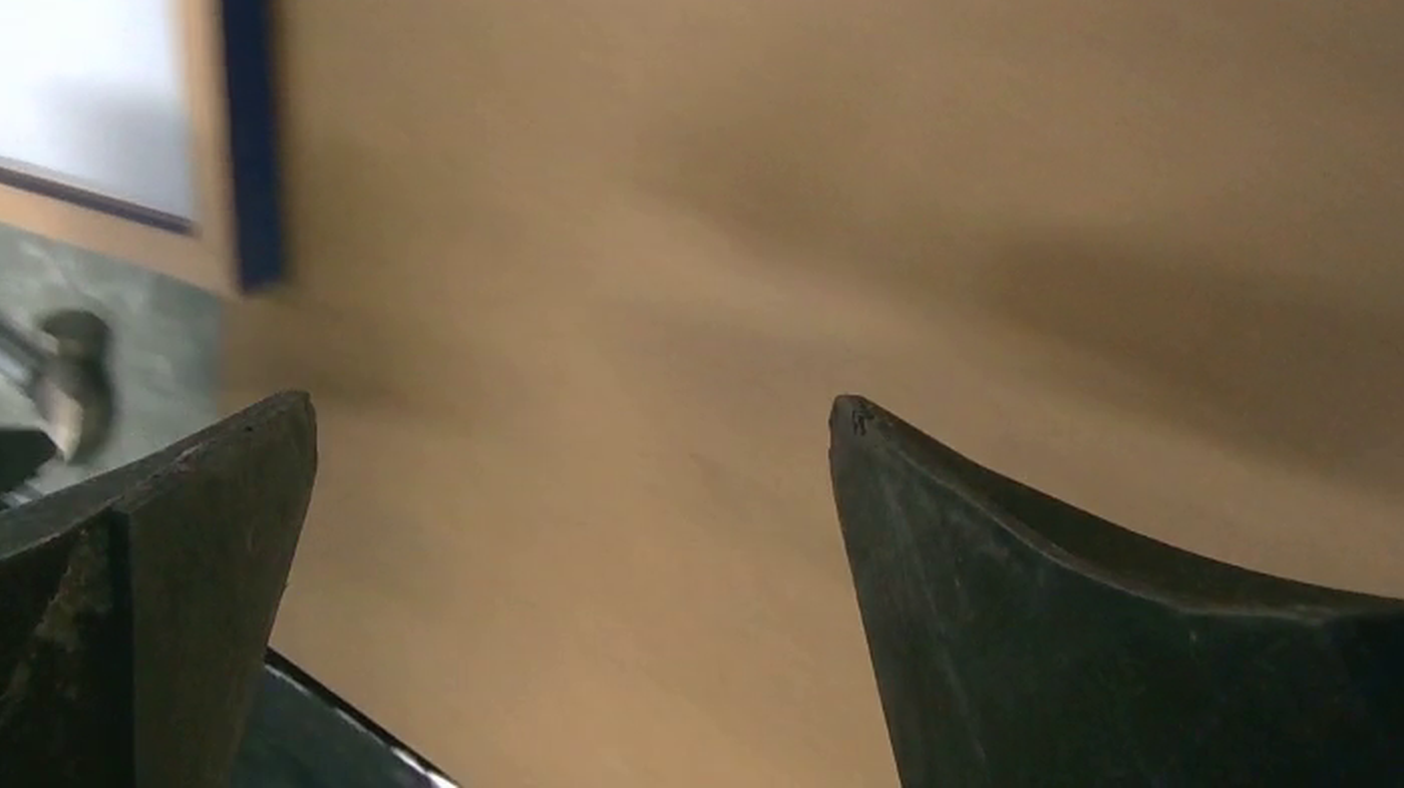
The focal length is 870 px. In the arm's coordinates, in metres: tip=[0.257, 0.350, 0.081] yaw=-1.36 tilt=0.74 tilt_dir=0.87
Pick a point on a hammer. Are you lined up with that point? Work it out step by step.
Hammer: at (57, 367)
Going straight down, the gripper lands at: (718, 306)
Offset right in the picture ≈ -0.258 m
Offset up in the picture ≈ -0.059 m
Picture right, in the arm's axes = (cos(yaw), sin(yaw)) = (cos(-1.36), sin(-1.36)) = (0.209, -0.978)
Picture up, in the arm's axes = (-sin(yaw), cos(yaw)) = (0.978, 0.209)
Move = offset right · picture right + offset up · picture up = -0.258 · (0.209, -0.978) + (-0.059) · (0.978, 0.209) = (-0.112, 0.240) m
Goal = tip + move = (0.257, 0.350) + (-0.112, 0.240) = (0.145, 0.590) m
Distance to move = √((-0.112)² + 0.240²) = 0.265 m
Lined up (within 0.02 m)? 0.265 ≥ 0.02, so no
